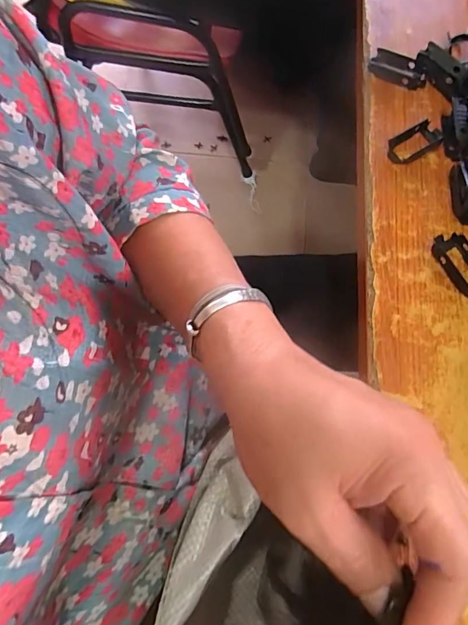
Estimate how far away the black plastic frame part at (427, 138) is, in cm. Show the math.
Edge pixels: (388, 158), (440, 130)
Real span: about 4.8 cm
Apparent span = sqrt((440 - 388)^2 + (158 - 130)^2) = 59 px
Focal length: about 410 px
Distance = focal length * real span / apparent span = 410 * 4.8 / 59 = 33.4 cm
